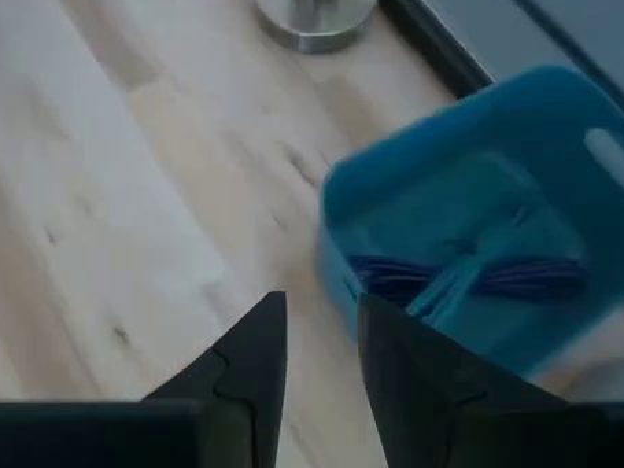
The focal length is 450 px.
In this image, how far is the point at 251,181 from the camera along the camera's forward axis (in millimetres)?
295

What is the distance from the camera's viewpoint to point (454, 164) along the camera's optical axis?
321mm

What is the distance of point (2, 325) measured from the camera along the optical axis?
0.232m

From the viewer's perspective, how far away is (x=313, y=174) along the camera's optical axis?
1.007ft

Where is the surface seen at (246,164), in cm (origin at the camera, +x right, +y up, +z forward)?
(-4.5, 4.7, 29.9)

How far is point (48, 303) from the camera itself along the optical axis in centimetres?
24.1

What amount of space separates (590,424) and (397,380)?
0.044 metres

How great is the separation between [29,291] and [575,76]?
34.1 cm

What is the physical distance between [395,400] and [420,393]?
1.1cm

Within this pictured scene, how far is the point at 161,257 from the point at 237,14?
0.205m

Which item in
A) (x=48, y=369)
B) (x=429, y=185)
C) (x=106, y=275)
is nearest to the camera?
(x=48, y=369)

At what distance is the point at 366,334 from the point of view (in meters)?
0.095

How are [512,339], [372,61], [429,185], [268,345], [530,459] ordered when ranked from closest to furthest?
1. [530,459]
2. [268,345]
3. [512,339]
4. [429,185]
5. [372,61]

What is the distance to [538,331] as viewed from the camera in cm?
27.6

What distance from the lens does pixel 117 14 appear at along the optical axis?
0.320 metres

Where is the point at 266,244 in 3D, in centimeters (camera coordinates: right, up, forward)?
(-2.9, -0.7, 28.2)

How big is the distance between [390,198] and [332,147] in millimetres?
56

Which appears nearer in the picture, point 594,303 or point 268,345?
point 268,345

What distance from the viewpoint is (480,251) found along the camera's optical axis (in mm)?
283

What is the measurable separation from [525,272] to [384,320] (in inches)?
9.54

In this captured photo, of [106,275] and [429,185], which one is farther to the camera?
[429,185]

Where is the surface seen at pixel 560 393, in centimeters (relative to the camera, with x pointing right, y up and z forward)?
(15.5, -10.0, 28.9)

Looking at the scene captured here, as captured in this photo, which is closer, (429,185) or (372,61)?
(429,185)
